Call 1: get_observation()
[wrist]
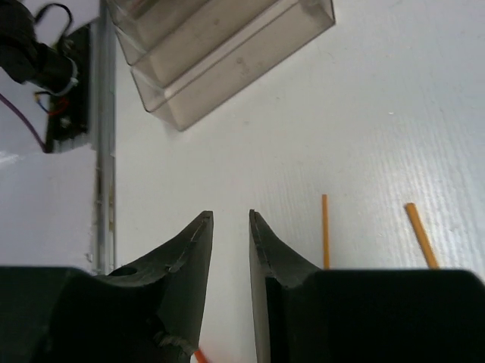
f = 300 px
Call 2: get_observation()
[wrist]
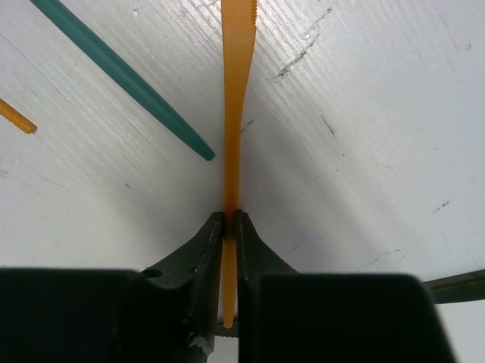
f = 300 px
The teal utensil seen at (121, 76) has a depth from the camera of 12.2 cm.
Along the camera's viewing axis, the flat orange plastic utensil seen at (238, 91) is 12.5 cm out.
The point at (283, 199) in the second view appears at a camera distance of 14.6 cm.
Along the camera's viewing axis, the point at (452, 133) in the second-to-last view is 25.6 cm out.
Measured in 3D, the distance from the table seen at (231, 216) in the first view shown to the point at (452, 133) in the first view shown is 22.3 cm.
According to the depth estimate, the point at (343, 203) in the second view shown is 14.7 cm from the camera.
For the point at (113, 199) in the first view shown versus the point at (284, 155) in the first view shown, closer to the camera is the point at (284, 155) in the first view shown.
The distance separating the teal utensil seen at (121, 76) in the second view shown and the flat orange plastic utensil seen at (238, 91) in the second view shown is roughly 4.9 cm.
